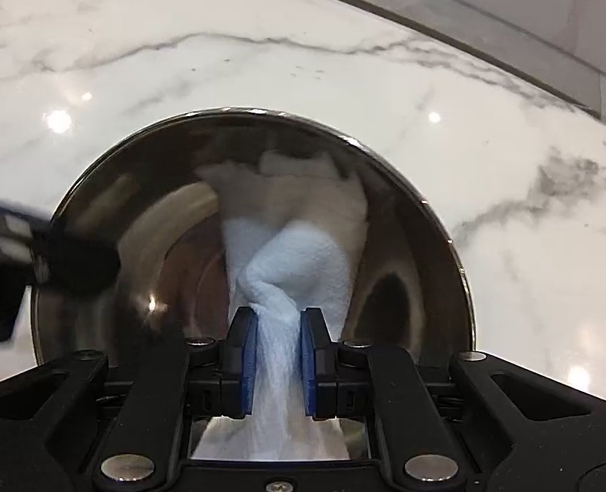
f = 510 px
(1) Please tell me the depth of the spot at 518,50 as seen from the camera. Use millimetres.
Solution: I'd say 1106 millimetres.
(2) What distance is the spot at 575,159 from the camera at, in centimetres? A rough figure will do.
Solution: Around 32 centimetres.
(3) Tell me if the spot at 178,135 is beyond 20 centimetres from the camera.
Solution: No.
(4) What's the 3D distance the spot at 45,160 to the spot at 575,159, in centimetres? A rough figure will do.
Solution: Approximately 33 centimetres.
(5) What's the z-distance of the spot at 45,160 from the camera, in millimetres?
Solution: The camera is 250 millimetres from the spot at 45,160.
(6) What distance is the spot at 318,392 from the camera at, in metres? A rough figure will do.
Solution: Somewhere near 0.10 metres.
